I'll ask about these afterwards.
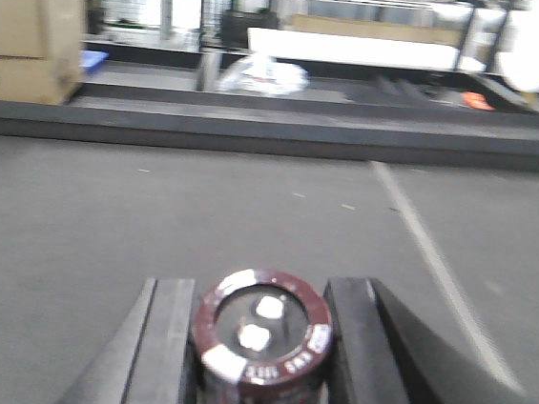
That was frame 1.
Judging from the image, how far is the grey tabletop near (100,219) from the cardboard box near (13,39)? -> Roughly 0.424 meters
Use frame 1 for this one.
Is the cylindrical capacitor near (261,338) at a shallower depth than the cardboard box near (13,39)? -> Yes
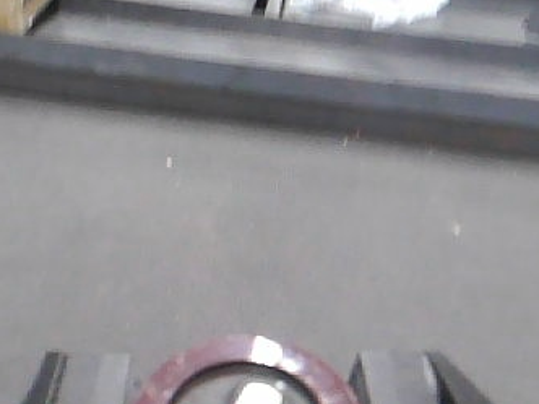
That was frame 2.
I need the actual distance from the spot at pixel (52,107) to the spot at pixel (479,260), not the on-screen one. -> Roughly 0.507 meters
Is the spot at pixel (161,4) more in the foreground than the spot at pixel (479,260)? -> No
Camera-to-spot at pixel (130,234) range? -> Roughly 0.738 meters
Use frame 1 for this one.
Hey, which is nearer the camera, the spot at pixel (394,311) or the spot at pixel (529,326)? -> The spot at pixel (394,311)
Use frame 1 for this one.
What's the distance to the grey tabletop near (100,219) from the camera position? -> Roughly 0.744 meters
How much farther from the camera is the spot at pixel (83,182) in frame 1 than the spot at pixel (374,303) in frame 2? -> 0.141 meters
